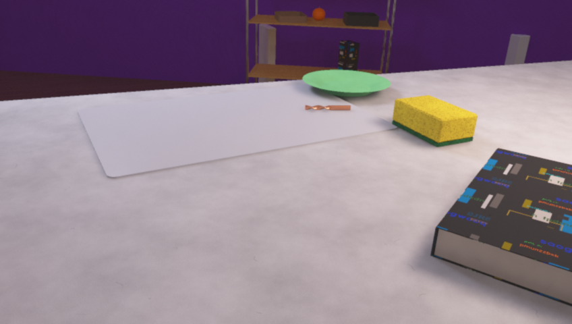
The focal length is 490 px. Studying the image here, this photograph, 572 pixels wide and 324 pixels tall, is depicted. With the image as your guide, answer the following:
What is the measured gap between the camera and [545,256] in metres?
0.369

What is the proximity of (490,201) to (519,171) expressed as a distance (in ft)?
0.291

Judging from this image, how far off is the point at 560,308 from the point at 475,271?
0.208 ft

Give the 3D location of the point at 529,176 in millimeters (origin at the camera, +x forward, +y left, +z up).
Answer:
(500, -249, -15)

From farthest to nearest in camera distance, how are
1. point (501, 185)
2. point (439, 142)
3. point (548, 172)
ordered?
point (439, 142), point (548, 172), point (501, 185)

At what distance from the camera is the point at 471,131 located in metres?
0.654

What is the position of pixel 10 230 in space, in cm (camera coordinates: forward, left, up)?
(43.0, 24.3, -6.0)

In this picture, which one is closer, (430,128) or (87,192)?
(87,192)

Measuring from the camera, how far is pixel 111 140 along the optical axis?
62.4 cm

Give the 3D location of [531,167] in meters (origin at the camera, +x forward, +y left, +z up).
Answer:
(0.523, -0.263, -0.005)

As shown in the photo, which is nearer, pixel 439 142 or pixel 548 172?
pixel 548 172

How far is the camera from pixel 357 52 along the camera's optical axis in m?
2.748

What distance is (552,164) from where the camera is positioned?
1.743 ft

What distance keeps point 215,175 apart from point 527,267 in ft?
1.056

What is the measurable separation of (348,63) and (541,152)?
85.69 inches

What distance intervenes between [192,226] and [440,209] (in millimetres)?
244

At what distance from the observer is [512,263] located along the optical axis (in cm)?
37.9

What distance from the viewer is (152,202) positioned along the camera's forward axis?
48.3 cm

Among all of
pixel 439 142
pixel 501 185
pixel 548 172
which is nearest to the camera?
pixel 501 185

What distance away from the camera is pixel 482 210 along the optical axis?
430mm

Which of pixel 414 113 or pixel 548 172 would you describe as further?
pixel 414 113

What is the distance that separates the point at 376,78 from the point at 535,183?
46.6 cm

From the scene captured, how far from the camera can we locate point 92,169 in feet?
1.797
